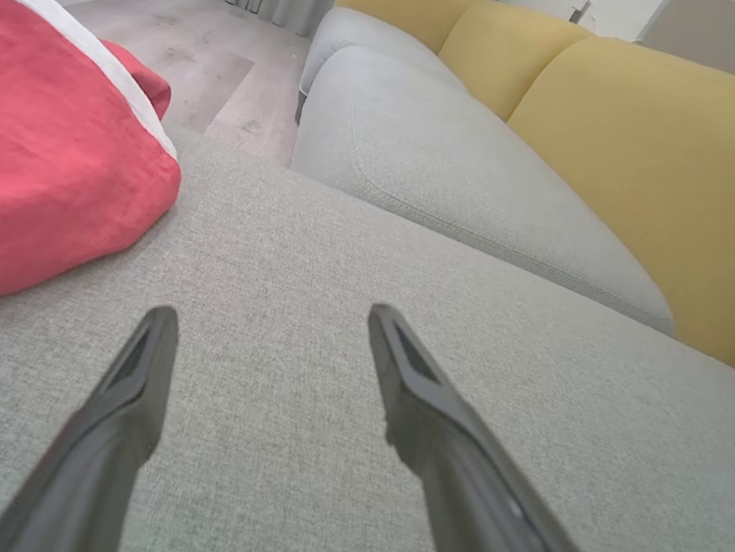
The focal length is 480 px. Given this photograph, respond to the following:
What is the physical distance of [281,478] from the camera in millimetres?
176

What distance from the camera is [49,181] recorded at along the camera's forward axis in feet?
0.56

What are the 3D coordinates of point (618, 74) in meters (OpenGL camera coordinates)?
(0.591, 0.482, -1.265)

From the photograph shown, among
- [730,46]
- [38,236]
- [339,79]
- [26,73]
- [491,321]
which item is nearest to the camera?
[38,236]

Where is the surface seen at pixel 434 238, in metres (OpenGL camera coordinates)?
(0.059, 0.034, -0.458)

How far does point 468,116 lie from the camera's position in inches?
45.24

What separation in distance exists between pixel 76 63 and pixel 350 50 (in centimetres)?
131.7

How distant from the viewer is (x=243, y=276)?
0.824ft

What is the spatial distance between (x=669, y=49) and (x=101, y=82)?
1.85 meters

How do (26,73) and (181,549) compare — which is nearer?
(181,549)

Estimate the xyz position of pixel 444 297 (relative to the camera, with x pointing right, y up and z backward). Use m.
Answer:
(0.050, -0.014, -0.341)

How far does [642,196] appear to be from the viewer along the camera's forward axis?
1018mm

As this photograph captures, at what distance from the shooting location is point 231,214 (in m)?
0.29

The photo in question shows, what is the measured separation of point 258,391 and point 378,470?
59mm

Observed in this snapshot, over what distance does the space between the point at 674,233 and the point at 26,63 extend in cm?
98.7

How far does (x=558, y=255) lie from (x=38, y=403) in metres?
0.67

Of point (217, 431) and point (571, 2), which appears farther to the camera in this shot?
point (571, 2)

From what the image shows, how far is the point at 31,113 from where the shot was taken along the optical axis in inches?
7.15

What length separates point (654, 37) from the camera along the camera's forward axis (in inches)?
67.32

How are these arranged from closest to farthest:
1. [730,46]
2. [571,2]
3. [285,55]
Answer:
1. [730,46]
2. [571,2]
3. [285,55]

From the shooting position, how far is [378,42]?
1681 mm

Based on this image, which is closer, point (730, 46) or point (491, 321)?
point (491, 321)

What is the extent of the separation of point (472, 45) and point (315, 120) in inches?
58.32
